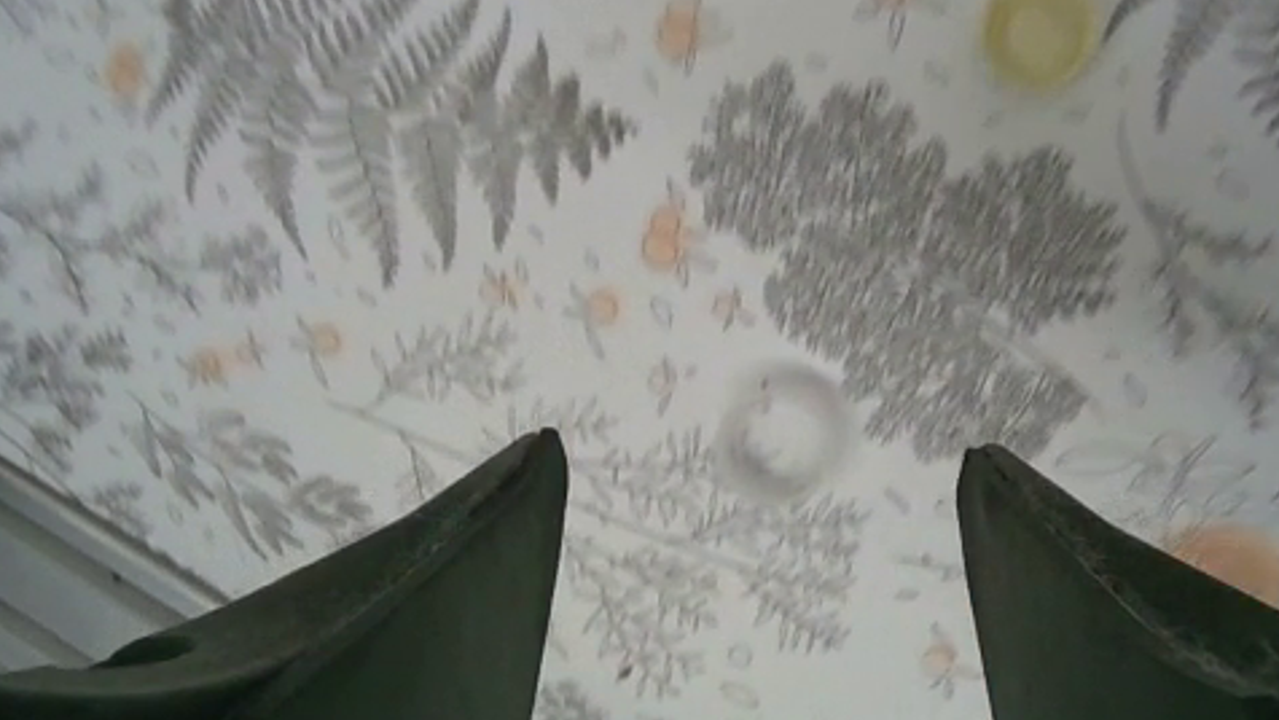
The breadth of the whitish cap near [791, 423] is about 1.5 inches.
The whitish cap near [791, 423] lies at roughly 11.7 inches from the camera.
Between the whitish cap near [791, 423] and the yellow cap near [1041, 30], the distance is 5.0 inches.
